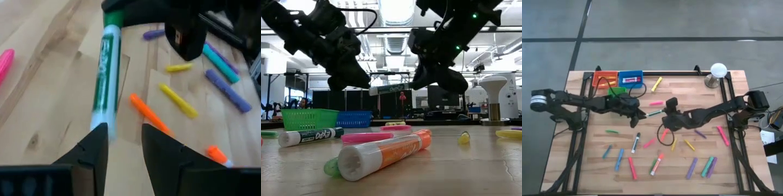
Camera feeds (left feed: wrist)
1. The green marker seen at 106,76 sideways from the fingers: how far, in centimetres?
Roughly 1.3 centimetres to the left.
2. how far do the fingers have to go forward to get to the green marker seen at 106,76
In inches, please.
1.3 inches in the pointing direction.
